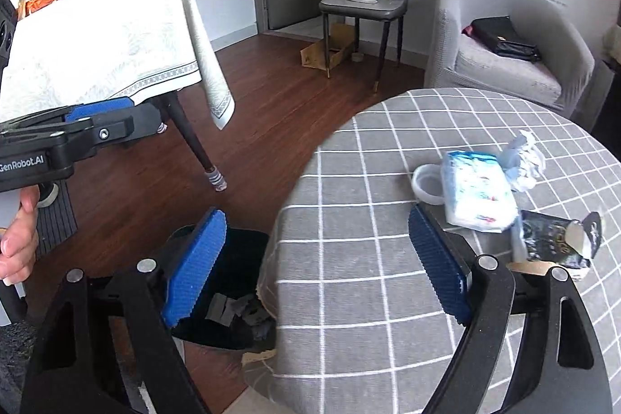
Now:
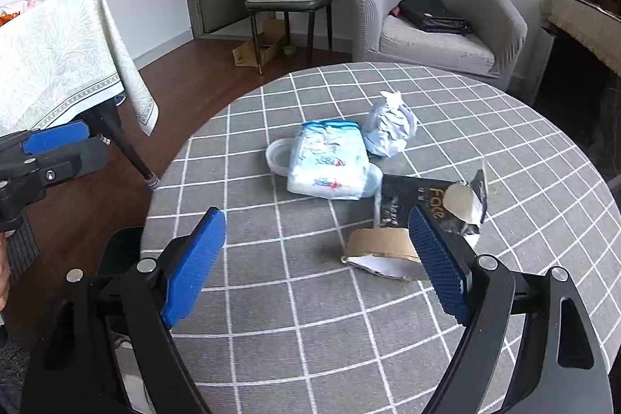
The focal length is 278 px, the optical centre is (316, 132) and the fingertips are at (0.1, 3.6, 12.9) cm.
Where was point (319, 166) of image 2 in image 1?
[478, 200]
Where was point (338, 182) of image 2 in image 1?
[493, 217]
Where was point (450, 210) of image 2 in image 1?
[572, 246]
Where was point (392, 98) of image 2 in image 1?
[529, 138]
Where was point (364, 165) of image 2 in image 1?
[512, 201]
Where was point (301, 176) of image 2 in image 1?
[463, 209]
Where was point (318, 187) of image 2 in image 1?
[476, 221]
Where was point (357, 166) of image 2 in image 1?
[507, 202]
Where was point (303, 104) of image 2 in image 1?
[430, 127]
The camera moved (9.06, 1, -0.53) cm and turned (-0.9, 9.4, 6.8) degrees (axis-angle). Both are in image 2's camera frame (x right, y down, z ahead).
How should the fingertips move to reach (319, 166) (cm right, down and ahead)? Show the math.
Same point in image 1: (478, 200)
Lens distortion: too large to triangulate
Depth ~ 19.6 cm
Right of the camera = (x - centre x) * depth / focal length = (319 - 316) * 19.6 / 278 = 0.2 cm
Down from the camera = (y - centre y) * depth / focal length = (166 - 132) * 19.6 / 278 = 2.4 cm
From the fingertips = (right, down, depth) - fingertips = (0.2, 2.4, 19.6) - (0.1, 3.6, 12.9) = (0.1, -1.2, 6.7) cm
Is that point where the fingertips would close? no
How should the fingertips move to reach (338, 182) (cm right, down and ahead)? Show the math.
Same point in image 1: (493, 217)
Lens distortion: too large to triangulate
Depth ~ 18.9 cm
Right of the camera = (x - centre x) * depth / focal length = (338 - 316) * 18.9 / 278 = 1.5 cm
Down from the camera = (y - centre y) * depth / focal length = (182 - 132) * 18.9 / 278 = 3.4 cm
From the fingertips = (right, down, depth) - fingertips = (1.5, 3.4, 18.9) - (0.1, 3.6, 12.9) = (1.4, -0.2, 6.0) cm
Is that point where the fingertips would close? no
